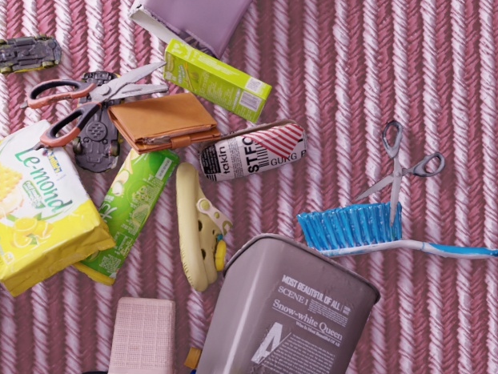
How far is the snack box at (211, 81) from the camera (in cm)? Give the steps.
Edge pixels: (164, 55), (263, 105)
Real size parallel to the image plane ~ 16.2 cm
Size in pixels = sqrt((263 - 164)**2 + (105 - 55)**2) = 111 px
Focal length ~ 730 px
Distance from the camera = focal length * real size / size in pixels = 730 * 16.2 / 111 = 106.5 cm
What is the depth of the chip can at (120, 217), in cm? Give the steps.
Edge pixels: (165, 149), (93, 280)
Real size parallel to the image plane ~ 21.6 cm
Size in pixels = sqrt((165 - 93)**2 + (280 - 149)**2) = 149 px
Distance from the camera = focal length * real size / size in pixels = 730 * 21.6 / 149 = 105.8 cm
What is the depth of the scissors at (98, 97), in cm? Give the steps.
Edge pixels: (28, 104), (165, 65)
Real size parallel to the image plane ~ 19.9 cm
Size in pixels = sqrt((165 - 28)**2 + (104 - 65)**2) = 142 px
Distance from the camera = focal length * real size / size in pixels = 730 * 19.9 / 142 = 102.3 cm
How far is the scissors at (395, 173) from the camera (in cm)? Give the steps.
Edge pixels: (442, 154), (389, 225)
Real size parallel to the image plane ~ 13.2 cm
Size in pixels = sqrt((442 - 389)**2 + (225 - 154)**2) = 89 px
Distance from the camera = focal length * real size / size in pixels = 730 * 13.2 / 89 = 108.3 cm
